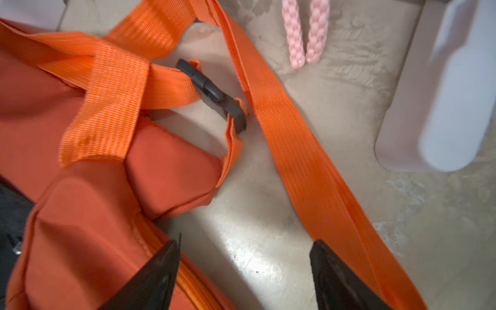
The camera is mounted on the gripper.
How far should the hand move laterally to line up with the orange bag at column 92, row 239? Round it.
Looks like 11 centimetres to the left.
What is the projected distance from the fingertips to the orange bag at column 92, row 239 along the approach direction? Round it.
About 2 centimetres along the axis.
